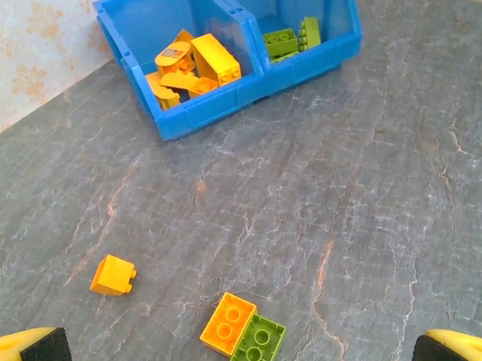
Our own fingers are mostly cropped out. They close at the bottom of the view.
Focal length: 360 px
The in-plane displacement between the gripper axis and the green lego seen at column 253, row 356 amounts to 1.1 cm right and 16.7 cm down.
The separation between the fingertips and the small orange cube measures 28.8 cm.
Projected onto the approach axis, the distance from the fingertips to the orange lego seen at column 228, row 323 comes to 17.2 cm.
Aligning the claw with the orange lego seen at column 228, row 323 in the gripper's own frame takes 1.1 cm left and 15.3 cm down.
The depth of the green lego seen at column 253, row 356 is 30.0 cm.
